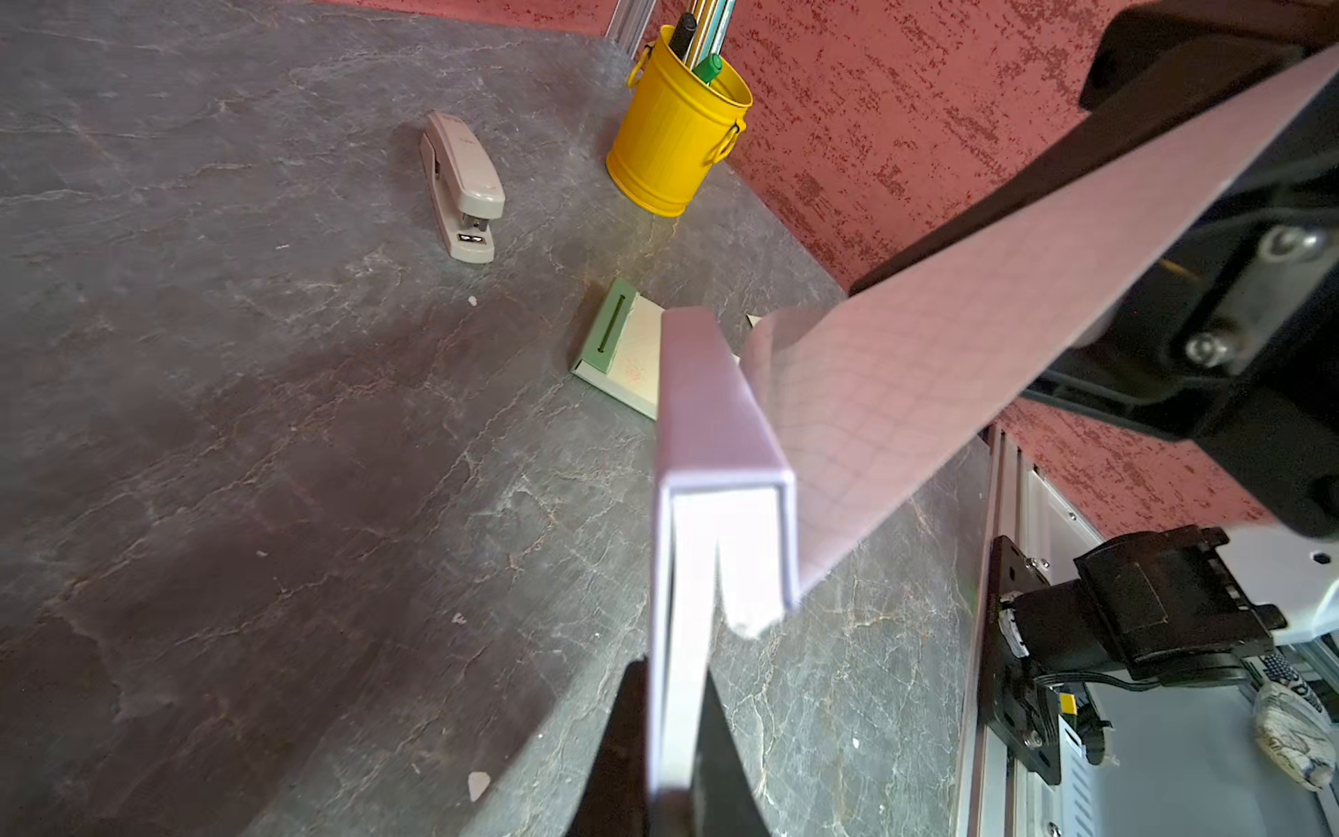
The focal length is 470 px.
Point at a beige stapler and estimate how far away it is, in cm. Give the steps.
Pixel: (457, 167)
Endpoints: (447, 115), (484, 262)
Apparent span = √((484 - 447)² + (262 - 115)²) = 152 px
Actual span ≈ 9.8 cm
Distance = focal length × actual span / apparent span = 470 × 9.8 / 152 = 30.3 cm
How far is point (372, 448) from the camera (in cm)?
22.8
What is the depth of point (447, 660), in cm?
20.1
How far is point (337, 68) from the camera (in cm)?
34.7
